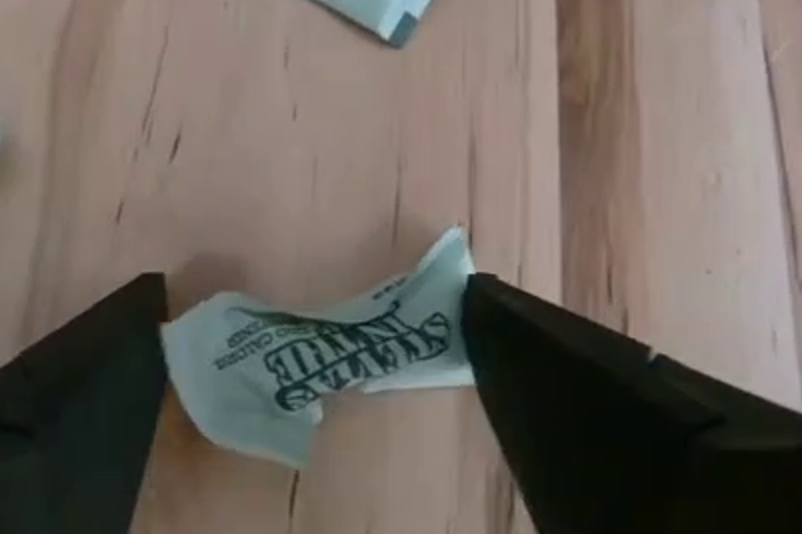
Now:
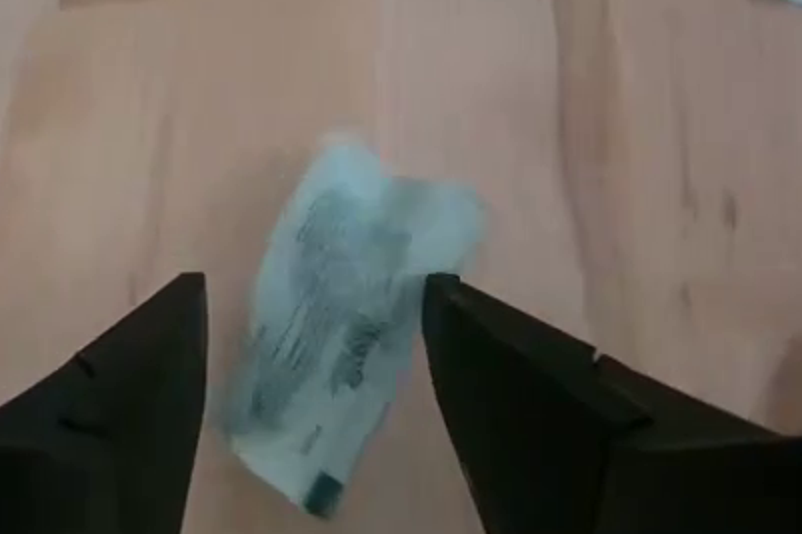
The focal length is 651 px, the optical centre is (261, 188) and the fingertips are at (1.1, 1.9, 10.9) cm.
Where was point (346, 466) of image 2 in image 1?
out of view
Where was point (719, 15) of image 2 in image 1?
out of view
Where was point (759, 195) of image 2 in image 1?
[200, 133]
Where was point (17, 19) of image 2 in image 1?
out of view
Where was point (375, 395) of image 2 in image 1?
out of view
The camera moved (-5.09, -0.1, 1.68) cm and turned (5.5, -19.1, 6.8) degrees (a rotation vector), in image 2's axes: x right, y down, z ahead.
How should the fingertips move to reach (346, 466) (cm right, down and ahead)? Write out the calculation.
Match in image 1: out of view, so can't triangulate
Depth: about 10.8 cm
Right of the camera = (x - centre x) * depth / focal length = (346 - 261) * 10.8 / 651 = 1.4 cm
Down from the camera = (y - centre y) * depth / focal length = (466 - 188) * 10.8 / 651 = 4.6 cm
From the fingertips = (right, down, depth) - fingertips = (1.4, 4.6, 10.8) - (1.1, 1.9, 10.9) = (0.3, 2.7, -0.1) cm
Is that point where the fingertips would close? no
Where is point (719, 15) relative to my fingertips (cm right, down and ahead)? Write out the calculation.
Match in image 1: out of view, so can't triangulate
Depth: about 11.4 cm
Right of the camera = (x - centre x) * depth / focal length = (719 - 261) * 11.4 / 651 = 8.0 cm
Down from the camera = (y - centre y) * depth / focal length = (15 - 188) * 11.4 / 651 = -3.0 cm
From the fingertips = (right, down, depth) - fingertips = (8.0, -3.0, 11.4) - (1.1, 1.9, 10.9) = (6.9, -4.9, 0.5) cm
Is that point where the fingertips would close? no
